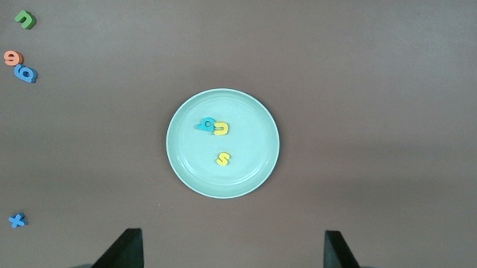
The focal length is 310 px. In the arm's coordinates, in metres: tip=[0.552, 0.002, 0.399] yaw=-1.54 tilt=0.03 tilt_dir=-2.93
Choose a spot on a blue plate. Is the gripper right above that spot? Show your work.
Blue plate: at (250, 141)
Spot straight below the gripper: (247, 126)
Offset right in the picture ≈ 0.005 m
Offset up in the picture ≈ -0.028 m
Picture right, in the arm's axes = (cos(yaw), sin(yaw)) = (cos(-1.54), sin(-1.54)) = (0.031, -1.000)
Picture up, in the arm's axes = (-sin(yaw), cos(yaw)) = (1.000, 0.031)
Move = offset right * picture right + offset up * picture up = 0.005 * (0.031, -1.000) + (-0.028) * (1.000, 0.031) = (-0.028, -0.006) m
Goal = tip + move = (0.552, 0.002) + (-0.028, -0.006) = (0.524, -0.004) m
Distance to move = sqrt((-0.028)^2 + (-0.006)^2) = 0.029 m
Lined up (within 0.02 m)? 0.029 >= 0.02, so no
